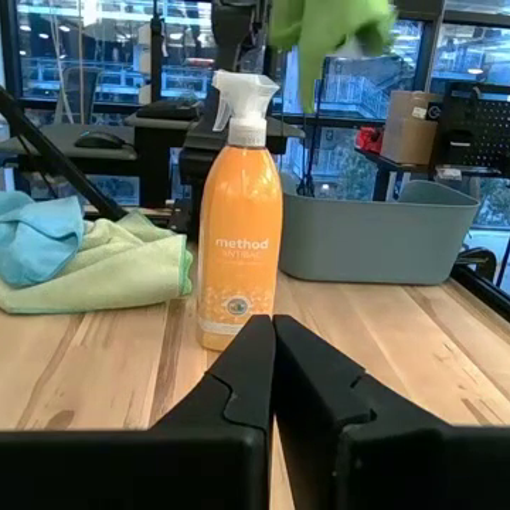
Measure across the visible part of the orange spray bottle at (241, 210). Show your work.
True size: about 7.1 cm
Opposite edges: (202, 209), (281, 212)
Size in the image = sqrt((281 - 202)^2 + (212 - 209)^2) = 79 px
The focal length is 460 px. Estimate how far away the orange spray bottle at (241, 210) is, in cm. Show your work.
Depth = focal length * true size / size in the image = 460 * 7.1 / 79 = 41.3 cm
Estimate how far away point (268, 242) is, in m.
0.414
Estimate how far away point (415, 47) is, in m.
3.321
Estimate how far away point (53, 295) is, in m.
0.492
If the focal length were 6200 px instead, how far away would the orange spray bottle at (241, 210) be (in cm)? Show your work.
Depth = focal length * true size / size in the image = 6200 * 7.1 / 79 = 557.2 cm
